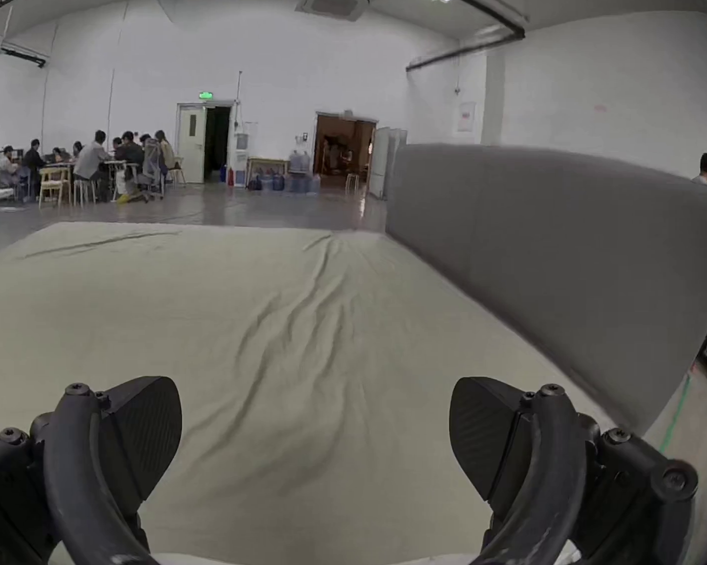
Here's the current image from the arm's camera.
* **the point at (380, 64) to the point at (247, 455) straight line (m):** 8.42
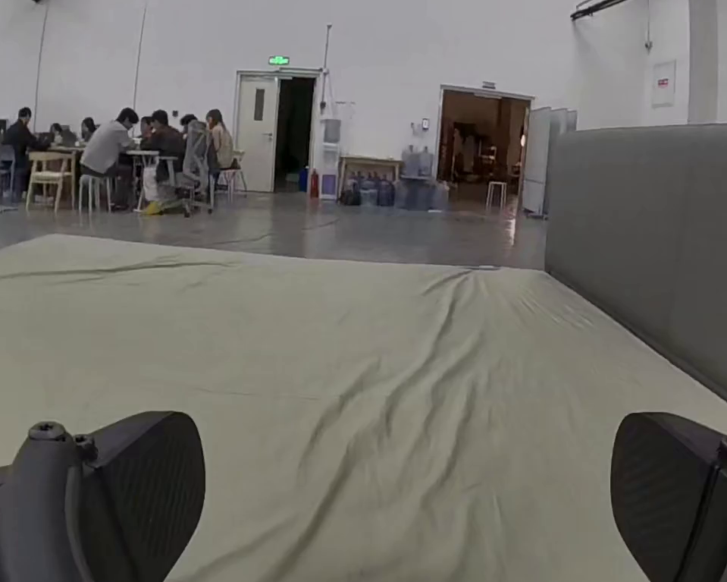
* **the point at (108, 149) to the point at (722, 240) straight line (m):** 5.44
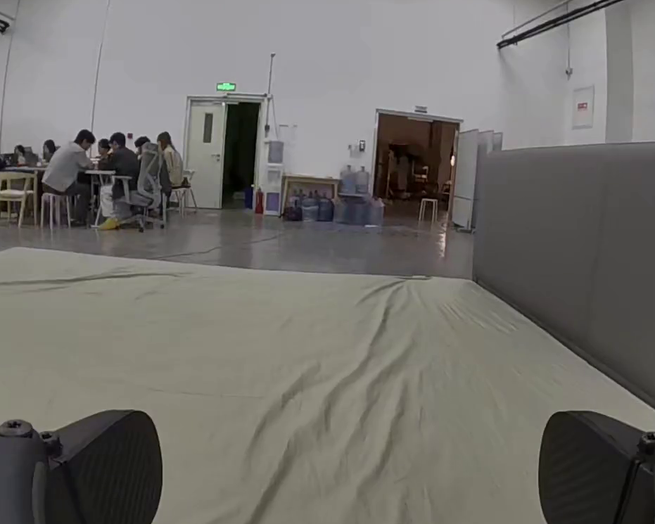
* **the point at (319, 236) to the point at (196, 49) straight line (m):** 4.36
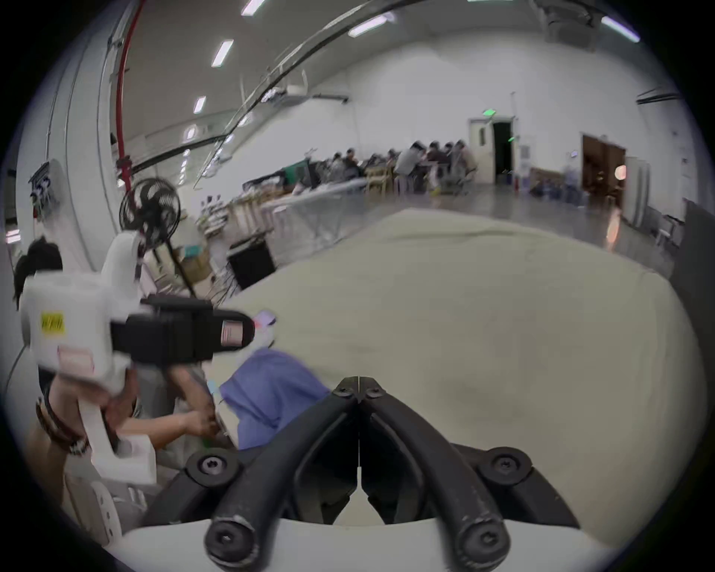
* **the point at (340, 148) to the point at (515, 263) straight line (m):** 9.48
